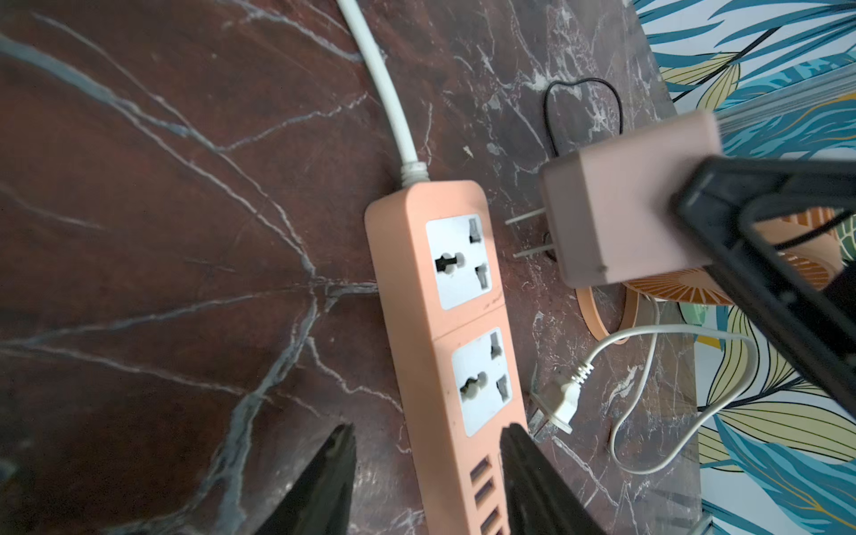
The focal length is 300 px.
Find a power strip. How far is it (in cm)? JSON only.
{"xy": [432, 248], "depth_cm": 11.6}
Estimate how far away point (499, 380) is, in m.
0.142
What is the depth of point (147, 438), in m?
0.084
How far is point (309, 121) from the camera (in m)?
0.120
